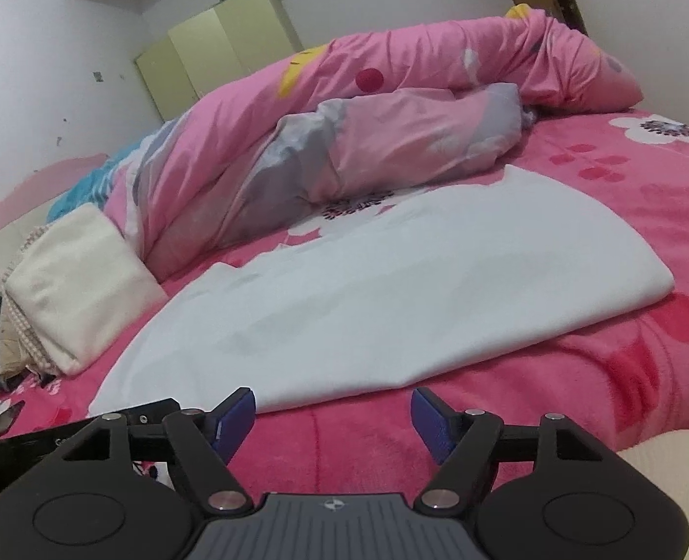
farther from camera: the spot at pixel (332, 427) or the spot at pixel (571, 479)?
The spot at pixel (332, 427)

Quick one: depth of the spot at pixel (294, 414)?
21.2 centimeters

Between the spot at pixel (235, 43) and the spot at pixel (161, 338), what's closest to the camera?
The spot at pixel (161, 338)

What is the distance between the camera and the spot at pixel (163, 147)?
56.3 centimeters

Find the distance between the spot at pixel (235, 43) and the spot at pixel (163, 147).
186.1 centimeters

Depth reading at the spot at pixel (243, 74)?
198.5 centimeters

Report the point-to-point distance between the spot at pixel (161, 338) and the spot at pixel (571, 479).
40.0 centimeters

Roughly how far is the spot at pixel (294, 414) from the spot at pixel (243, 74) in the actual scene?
233.7 centimeters

